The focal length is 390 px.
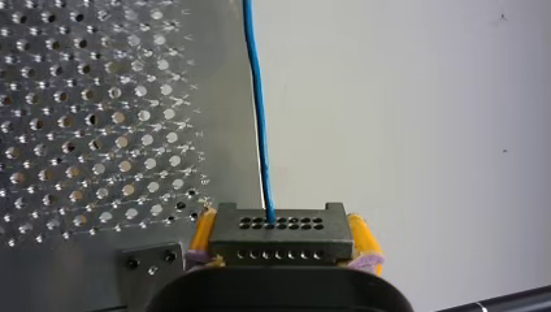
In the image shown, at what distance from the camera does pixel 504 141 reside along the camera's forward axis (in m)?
0.44

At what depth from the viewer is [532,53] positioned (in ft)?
1.43

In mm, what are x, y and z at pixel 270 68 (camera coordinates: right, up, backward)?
(-6, 93, -367)

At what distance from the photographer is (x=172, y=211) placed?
13.24 inches

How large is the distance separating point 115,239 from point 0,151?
0.360 ft

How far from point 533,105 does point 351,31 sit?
0.24 m

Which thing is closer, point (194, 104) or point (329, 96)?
point (194, 104)

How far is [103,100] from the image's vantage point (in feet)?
1.04

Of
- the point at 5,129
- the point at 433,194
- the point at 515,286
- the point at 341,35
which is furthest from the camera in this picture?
the point at 515,286

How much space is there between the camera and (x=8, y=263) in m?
0.31

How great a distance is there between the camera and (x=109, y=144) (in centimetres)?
32.0

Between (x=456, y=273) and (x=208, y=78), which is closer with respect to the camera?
(x=208, y=78)

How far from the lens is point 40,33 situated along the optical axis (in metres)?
0.30

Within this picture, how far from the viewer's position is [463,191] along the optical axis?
1.441ft

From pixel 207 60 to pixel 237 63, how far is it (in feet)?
0.08

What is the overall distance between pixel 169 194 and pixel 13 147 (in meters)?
0.12

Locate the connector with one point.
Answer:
(282, 233)

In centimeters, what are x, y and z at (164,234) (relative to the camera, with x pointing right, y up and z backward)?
(-9.7, -5.8, -33.7)
